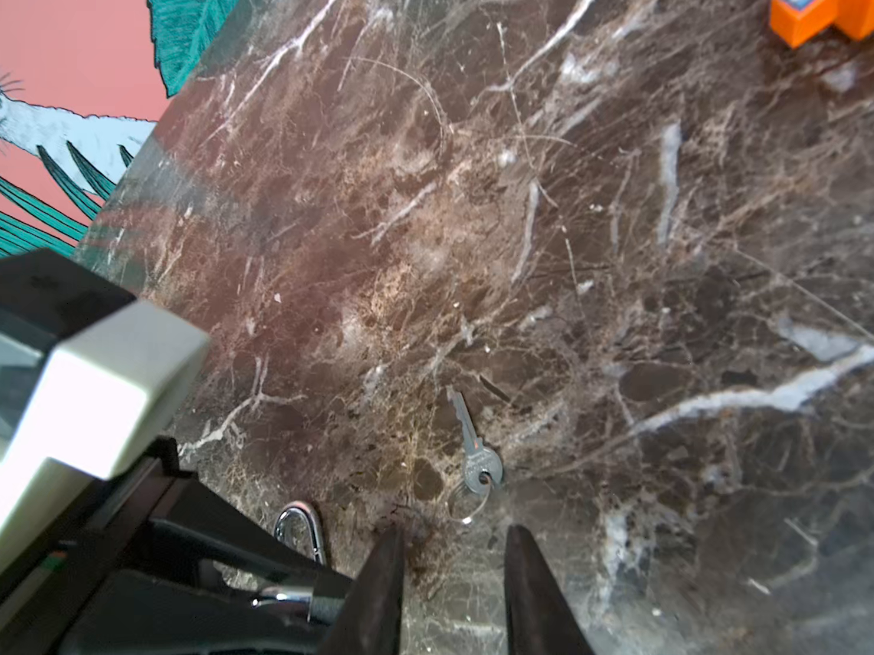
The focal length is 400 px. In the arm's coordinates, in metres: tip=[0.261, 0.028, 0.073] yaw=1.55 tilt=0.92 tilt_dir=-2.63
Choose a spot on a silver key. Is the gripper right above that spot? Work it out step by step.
Silver key: at (483, 461)
Spot straight below the gripper: (541, 512)
Error right in the image: about -0.021 m
Error up in the image: about 0.016 m
Image right, in the arm's axes = (cos(yaw), sin(yaw)) = (cos(1.55), sin(1.55)) = (0.021, 1.000)
Image up, in the arm's axes = (-sin(yaw), cos(yaw)) = (-1.000, 0.021)
Move = error right * image right + error up * image up = -0.021 * (0.021, 1.000) + 0.016 * (-1.000, 0.021) = (-0.016, -0.021) m
New position = tip + move = (0.261, 0.028) + (-0.016, -0.021) = (0.245, 0.007) m
Length of the move = sqrt((-0.016)^2 + (-0.021)^2) = 0.026 m
Lined up (within 0.02 m)? 0.026 >= 0.02, so no
